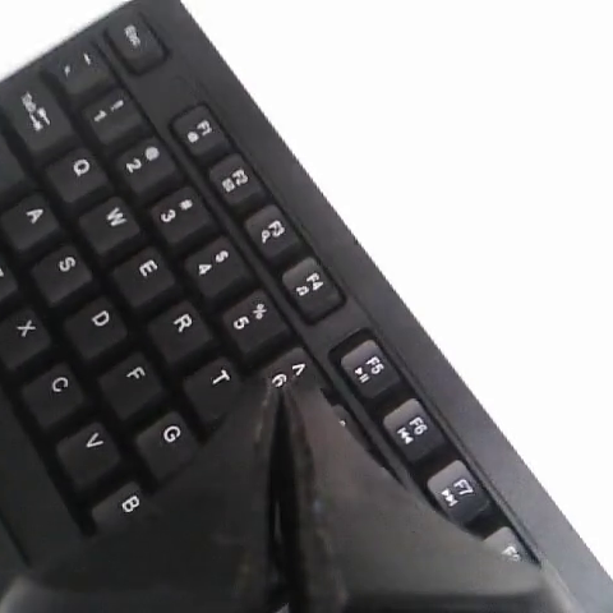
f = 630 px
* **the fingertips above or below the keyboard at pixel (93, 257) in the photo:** below
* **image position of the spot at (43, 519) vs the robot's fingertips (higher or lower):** lower
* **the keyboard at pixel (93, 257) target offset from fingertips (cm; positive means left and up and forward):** [5, 2, 7]
